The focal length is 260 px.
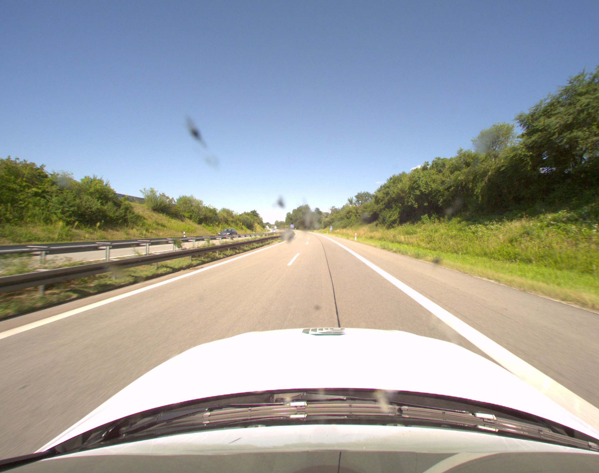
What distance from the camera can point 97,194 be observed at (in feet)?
106

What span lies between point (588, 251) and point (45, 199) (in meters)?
39.0

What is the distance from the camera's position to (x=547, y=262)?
31.5ft

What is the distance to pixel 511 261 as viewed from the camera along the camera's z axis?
1128 cm

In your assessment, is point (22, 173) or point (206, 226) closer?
point (22, 173)

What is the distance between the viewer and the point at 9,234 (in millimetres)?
20807

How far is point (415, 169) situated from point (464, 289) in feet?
87.4

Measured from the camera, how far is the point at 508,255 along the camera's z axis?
11.9 meters

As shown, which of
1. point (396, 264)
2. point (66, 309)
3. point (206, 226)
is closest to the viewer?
point (66, 309)

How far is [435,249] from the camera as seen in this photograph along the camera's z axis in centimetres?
1913

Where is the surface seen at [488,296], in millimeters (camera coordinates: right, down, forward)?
(4148, 1292, 5448)

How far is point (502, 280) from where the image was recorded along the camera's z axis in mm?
7120

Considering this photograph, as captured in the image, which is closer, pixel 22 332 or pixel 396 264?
pixel 22 332

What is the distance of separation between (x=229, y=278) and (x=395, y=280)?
17.8 ft

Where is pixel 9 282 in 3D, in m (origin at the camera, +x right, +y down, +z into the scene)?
(-5.41, 0.84, 5.40)

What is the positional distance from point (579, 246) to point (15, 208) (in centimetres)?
3665

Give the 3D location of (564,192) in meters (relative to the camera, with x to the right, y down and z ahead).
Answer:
(14.85, -2.42, 13.43)

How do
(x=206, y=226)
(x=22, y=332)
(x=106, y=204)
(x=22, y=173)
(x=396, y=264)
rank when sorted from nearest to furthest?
(x=22, y=332)
(x=396, y=264)
(x=22, y=173)
(x=106, y=204)
(x=206, y=226)

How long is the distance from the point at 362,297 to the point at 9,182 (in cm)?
3211

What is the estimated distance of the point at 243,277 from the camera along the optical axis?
919 cm

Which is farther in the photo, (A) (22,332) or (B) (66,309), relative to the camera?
(B) (66,309)

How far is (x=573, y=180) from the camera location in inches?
554

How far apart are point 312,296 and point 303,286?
3.69ft
